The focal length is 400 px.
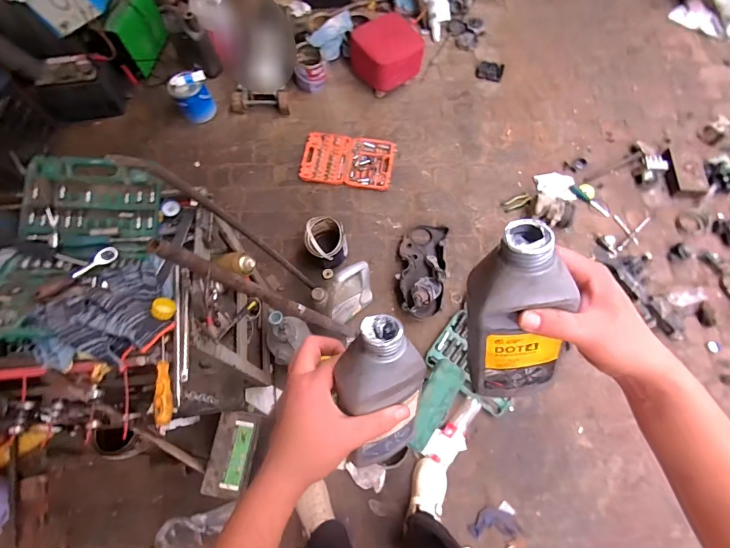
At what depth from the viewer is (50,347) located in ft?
2.328

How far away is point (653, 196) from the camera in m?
1.610

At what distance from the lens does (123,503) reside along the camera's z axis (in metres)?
1.273

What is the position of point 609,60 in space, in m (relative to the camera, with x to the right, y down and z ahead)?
(1.098, -0.958, 1.790)

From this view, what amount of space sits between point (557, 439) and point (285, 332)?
39.07 inches

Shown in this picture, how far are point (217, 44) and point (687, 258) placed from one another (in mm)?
2055

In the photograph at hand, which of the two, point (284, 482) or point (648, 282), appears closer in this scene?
point (284, 482)

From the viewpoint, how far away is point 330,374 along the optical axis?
14.20 inches

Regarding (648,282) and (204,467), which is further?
(648,282)

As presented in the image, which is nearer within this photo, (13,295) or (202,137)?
(13,295)

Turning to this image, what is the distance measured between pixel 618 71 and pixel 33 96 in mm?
2483

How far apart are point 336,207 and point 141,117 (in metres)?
0.920

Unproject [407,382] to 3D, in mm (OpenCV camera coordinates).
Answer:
(37, 95, 348)

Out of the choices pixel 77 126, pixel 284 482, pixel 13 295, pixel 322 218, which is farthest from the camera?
pixel 77 126

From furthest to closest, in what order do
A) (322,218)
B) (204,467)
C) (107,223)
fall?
(322,218) > (204,467) > (107,223)

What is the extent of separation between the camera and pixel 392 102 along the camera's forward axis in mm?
1758

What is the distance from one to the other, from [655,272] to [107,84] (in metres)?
2.269

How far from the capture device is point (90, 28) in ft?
4.995

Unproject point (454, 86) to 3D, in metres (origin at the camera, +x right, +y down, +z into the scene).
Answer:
(0.398, -0.834, 1.776)

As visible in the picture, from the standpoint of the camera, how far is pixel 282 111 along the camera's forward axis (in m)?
1.695

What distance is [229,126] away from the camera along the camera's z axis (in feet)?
5.668

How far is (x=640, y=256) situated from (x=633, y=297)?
16.8 cm

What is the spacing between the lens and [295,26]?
1.765 metres
